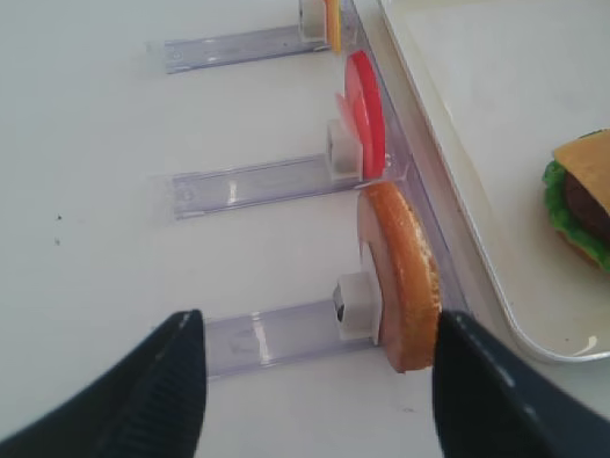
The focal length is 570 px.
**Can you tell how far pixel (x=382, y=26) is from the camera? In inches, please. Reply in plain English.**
Relative to the camera, pixel (x=382, y=26) sits at a depth of 19.1 inches.

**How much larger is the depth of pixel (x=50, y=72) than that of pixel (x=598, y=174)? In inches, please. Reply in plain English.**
Measured from the camera, pixel (x=50, y=72) sits behind pixel (x=598, y=174) by 5.7 inches.

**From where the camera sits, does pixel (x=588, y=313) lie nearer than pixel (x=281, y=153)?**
Yes

